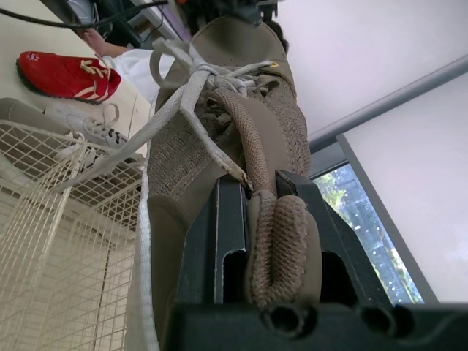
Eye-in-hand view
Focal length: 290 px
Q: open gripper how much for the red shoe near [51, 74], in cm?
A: 6.9cm
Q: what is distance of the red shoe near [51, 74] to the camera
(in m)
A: 0.428m
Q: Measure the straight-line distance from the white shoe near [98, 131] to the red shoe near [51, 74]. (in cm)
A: 10.9cm
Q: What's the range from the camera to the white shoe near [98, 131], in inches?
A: 17.2in
